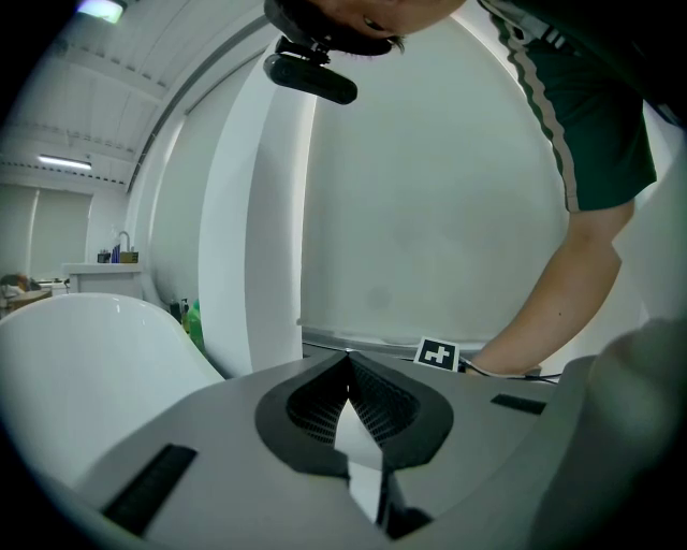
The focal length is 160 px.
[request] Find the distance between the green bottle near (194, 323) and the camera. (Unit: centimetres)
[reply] 44.5 cm.
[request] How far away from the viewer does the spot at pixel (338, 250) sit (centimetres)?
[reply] 40.9 cm.
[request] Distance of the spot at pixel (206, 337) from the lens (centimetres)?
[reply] 34.3 cm.
